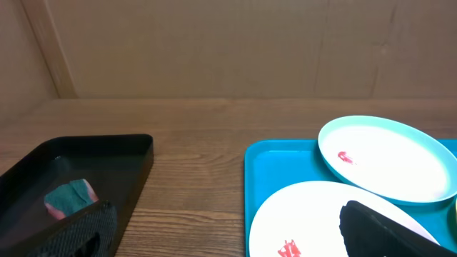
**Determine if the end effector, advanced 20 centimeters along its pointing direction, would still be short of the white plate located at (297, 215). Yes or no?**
No.

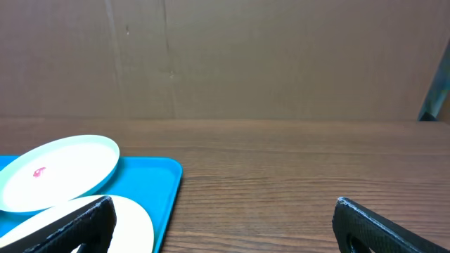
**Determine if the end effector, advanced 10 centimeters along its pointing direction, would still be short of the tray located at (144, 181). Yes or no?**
Yes.

